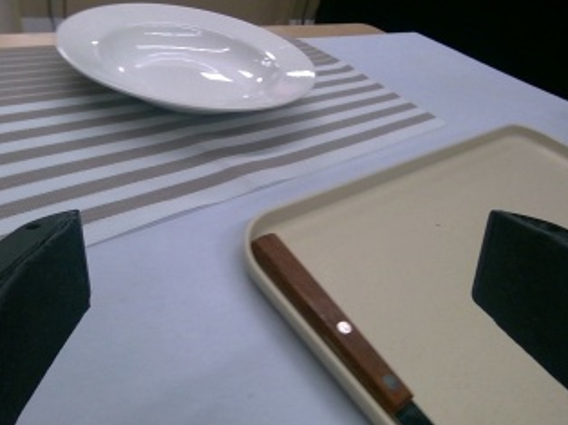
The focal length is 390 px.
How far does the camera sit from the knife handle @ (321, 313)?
around 6.9 in
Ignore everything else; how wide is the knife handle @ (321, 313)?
around 0.6 in
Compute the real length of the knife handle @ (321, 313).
around 3.8 in
